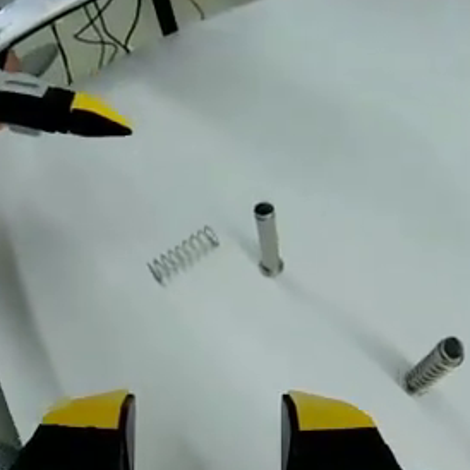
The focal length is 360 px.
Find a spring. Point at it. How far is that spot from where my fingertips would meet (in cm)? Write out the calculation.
Where the fingertips would meet: at (206, 405), depth ≈ 12.5 cm
Spring: at (201, 244), depth ≈ 26.5 cm
Ahead = object depth - fingertip depth = 26.5 - 12.5 = 14.0 cm
Right of the fingertips ≈ 0.0 cm
Down from the fingertips ≈ -5.8 cm
Straight-line distance = sqrt(ahead^2 + right^2 + down^2) = sqrt(14.0^2 + 0.0^2 + (-5.8)^2) = 15.2 cm
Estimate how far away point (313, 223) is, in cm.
25.3
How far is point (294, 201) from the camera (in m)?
0.27
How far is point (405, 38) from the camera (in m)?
0.42
